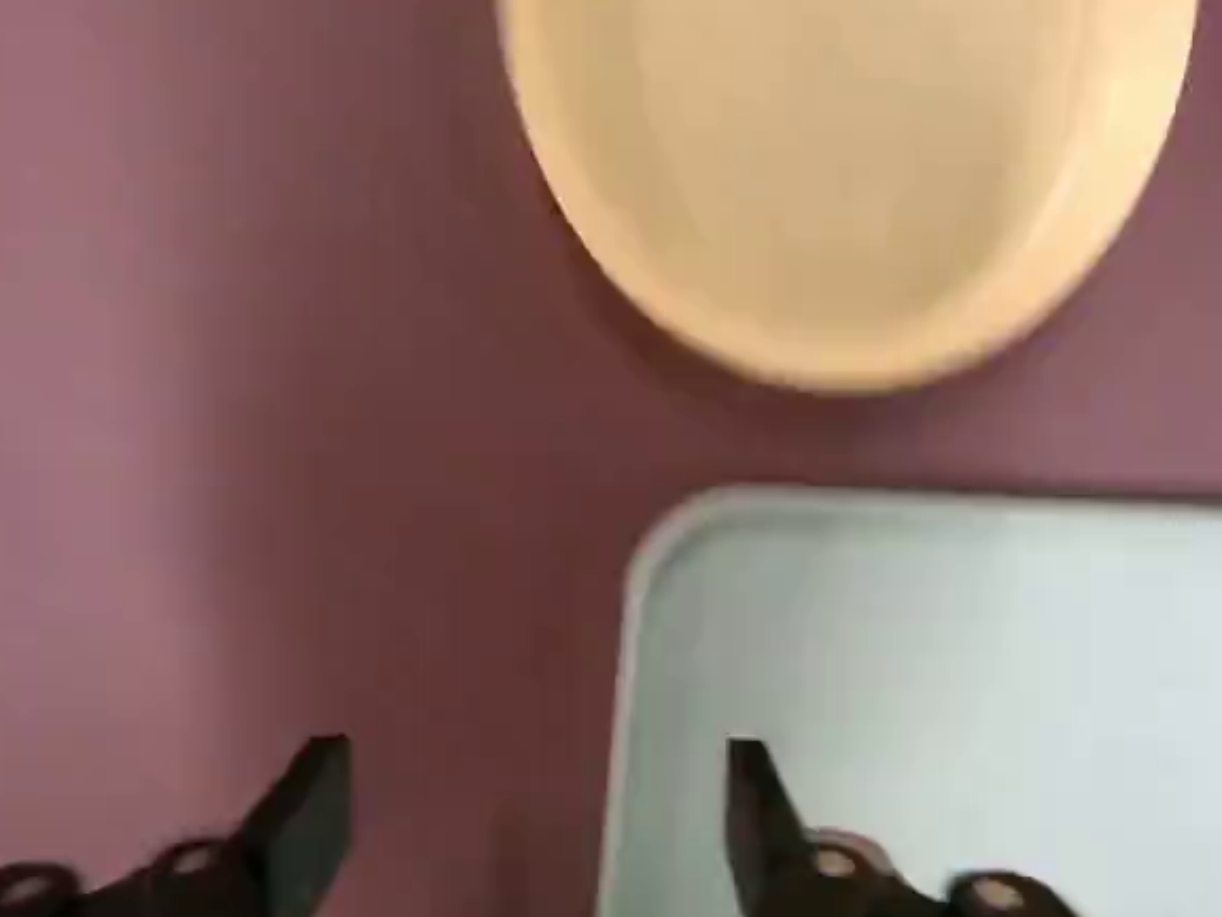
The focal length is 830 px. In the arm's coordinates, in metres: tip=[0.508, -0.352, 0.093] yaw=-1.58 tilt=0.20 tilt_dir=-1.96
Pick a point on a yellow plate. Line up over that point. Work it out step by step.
Yellow plate: at (847, 183)
Where the gripper would land: (504, 601)
Offset right in the image ≈ 0.102 m
Offset up in the image ≈ 0.123 m
Image right, in the arm's axes = (cos(yaw), sin(yaw)) = (cos(-1.58), sin(-1.58)) = (-0.009, -1.000)
Image up, in the arm's axes = (-sin(yaw), cos(yaw)) = (1.000, -0.009)
Move = offset right * image right + offset up * image up = 0.102 * (-0.009, -1.000) + 0.123 * (1.000, -0.009) = (0.122, -0.103) m
Target = tip + move = (0.508, -0.352) + (0.122, -0.103) = (0.630, -0.455) m
Length of the move = sqrt(0.122^2 + (-0.103)^2) = 0.160 m
Lined up before the move (within 0.02 m)? 0.160 >= 0.02, so no
